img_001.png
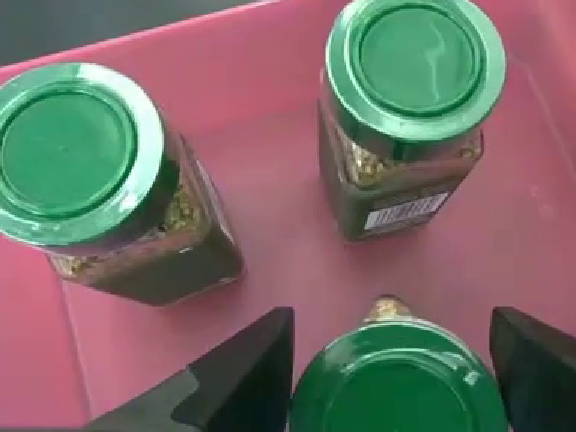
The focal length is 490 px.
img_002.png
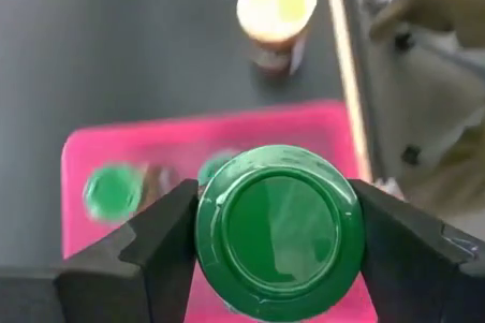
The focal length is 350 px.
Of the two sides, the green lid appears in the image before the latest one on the right.
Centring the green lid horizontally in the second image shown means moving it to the right.
